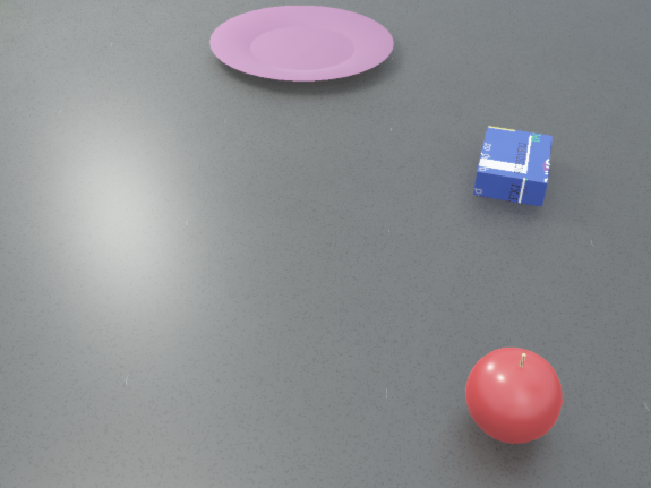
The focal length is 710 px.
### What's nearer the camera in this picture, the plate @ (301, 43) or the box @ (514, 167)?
The box.

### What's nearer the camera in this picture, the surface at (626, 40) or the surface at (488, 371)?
The surface at (488, 371).

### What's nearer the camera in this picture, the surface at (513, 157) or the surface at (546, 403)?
The surface at (546, 403).

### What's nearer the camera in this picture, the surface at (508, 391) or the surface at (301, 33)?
The surface at (508, 391).

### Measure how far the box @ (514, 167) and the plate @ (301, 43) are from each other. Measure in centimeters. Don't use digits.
Thirty-nine centimetres.

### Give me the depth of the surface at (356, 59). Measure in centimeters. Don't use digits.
Eighty-nine centimetres.

